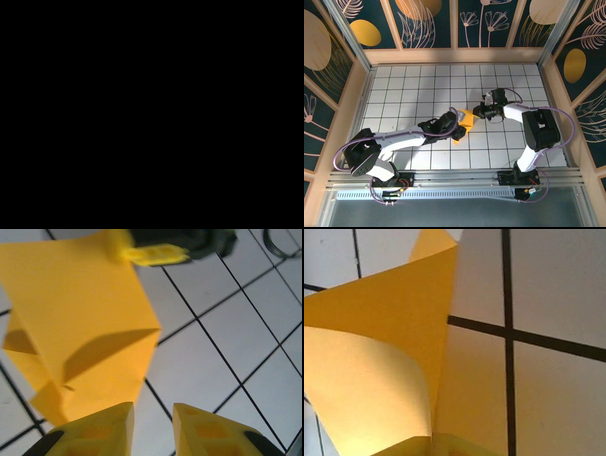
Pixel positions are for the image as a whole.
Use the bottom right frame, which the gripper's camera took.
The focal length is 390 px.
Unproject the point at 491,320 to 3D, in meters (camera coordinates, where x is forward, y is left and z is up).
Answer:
(0.141, -0.013, 0.008)

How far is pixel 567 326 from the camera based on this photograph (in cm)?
11.9

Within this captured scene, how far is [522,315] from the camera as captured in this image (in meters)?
0.13

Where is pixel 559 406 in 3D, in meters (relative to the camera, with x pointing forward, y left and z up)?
(0.129, -0.033, -0.020)

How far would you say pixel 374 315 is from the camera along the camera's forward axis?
12.9 centimetres

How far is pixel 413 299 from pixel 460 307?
0.02m

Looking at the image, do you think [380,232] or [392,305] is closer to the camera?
[392,305]

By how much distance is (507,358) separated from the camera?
5.50 inches

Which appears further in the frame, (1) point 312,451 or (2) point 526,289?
(1) point 312,451

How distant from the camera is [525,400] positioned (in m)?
0.14

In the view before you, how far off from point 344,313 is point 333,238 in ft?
0.35

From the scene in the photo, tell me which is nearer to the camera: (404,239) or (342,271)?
(404,239)

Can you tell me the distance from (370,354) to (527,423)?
60 mm

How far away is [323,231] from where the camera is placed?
22.0 cm

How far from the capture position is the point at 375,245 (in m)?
0.18

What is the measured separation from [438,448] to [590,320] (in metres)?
0.06

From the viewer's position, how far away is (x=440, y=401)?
0.18 m
